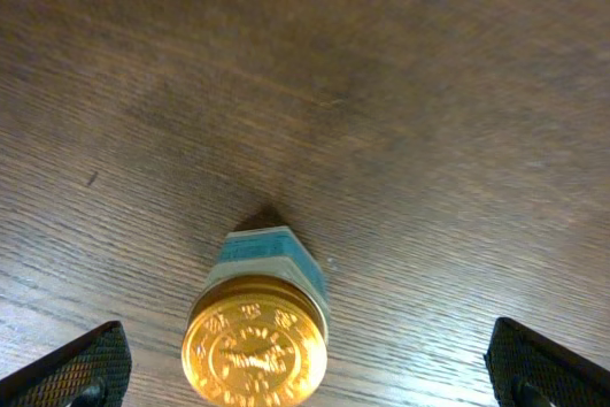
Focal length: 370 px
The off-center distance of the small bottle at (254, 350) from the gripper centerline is 1.4 cm left.
